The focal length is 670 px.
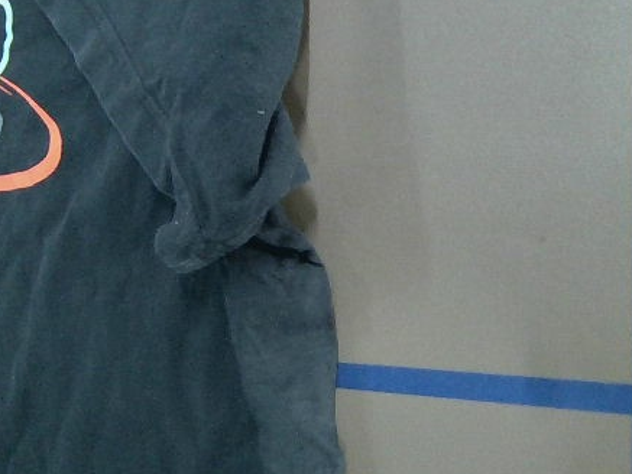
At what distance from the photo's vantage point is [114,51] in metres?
0.296

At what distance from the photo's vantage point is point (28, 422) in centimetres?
29.7

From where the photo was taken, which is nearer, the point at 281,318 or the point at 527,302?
the point at 527,302

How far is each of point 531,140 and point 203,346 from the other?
150 mm

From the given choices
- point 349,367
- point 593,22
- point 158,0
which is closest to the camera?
point 593,22

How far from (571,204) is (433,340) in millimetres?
67

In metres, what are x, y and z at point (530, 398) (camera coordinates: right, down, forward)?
(0.073, 0.055, 0.227)

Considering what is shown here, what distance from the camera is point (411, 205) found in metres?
0.247

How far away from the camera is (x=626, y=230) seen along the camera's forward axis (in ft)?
0.720

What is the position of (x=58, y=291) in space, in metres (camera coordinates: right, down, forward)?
(-0.116, 0.024, 0.301)

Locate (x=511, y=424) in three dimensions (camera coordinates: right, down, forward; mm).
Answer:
(67, 64, 229)

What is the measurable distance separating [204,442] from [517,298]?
0.446 ft

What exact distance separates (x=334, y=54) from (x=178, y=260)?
10.1 cm

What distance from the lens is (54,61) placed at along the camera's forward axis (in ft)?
1.033

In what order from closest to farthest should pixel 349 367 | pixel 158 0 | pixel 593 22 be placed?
pixel 593 22
pixel 349 367
pixel 158 0

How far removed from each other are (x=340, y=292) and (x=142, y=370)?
3.69 inches

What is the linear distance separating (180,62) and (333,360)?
0.431ft

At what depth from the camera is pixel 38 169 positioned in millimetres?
312

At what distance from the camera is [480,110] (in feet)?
0.787

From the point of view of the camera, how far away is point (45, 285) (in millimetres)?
304

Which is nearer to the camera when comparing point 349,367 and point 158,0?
point 349,367

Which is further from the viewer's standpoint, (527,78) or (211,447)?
(211,447)

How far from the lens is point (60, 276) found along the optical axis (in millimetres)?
302
